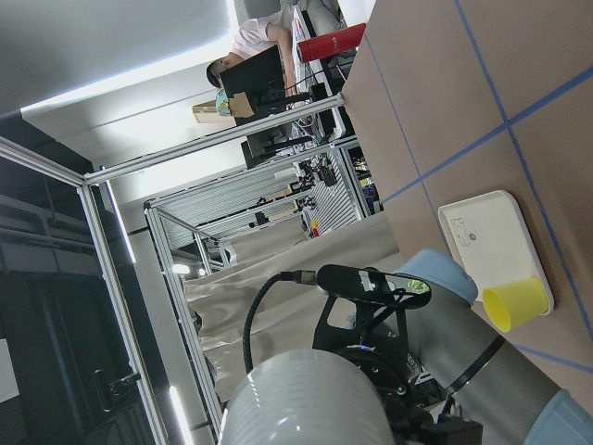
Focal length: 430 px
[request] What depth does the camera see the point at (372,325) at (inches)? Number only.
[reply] 14.4
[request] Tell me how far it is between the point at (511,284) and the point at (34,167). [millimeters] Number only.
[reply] 1131
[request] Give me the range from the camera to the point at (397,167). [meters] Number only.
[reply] 1.170
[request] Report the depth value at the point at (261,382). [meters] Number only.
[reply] 0.259
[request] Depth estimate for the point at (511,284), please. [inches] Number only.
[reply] 27.7
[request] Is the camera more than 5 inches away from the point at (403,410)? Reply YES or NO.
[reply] YES
